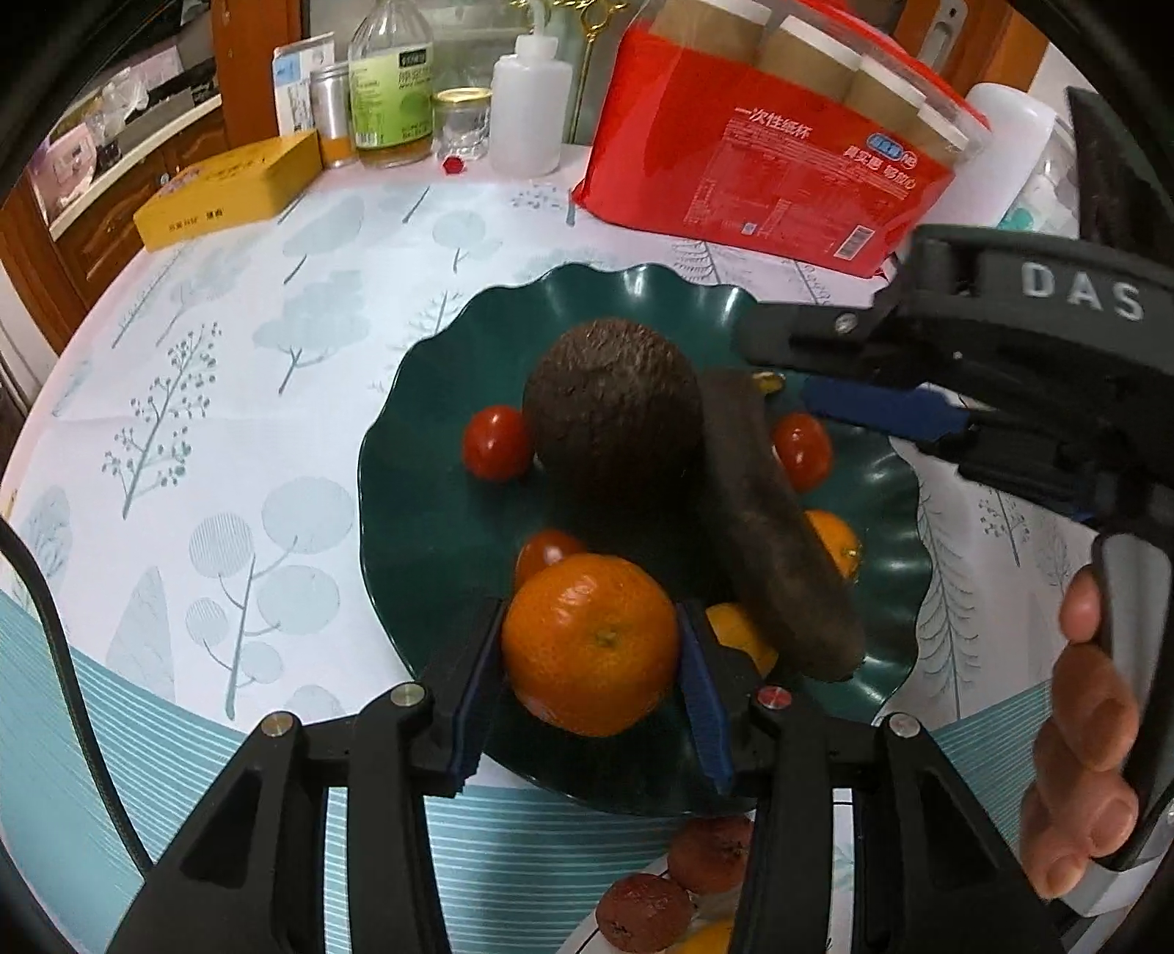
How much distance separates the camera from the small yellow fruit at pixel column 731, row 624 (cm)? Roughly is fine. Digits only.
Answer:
13
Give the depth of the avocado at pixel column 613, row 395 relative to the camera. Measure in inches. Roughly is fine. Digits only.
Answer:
5
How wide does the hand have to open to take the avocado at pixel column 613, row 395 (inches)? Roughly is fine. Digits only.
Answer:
2
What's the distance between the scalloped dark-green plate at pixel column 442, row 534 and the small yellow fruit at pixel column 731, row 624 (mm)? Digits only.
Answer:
101
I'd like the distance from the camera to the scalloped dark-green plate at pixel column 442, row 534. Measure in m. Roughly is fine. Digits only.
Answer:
0.15
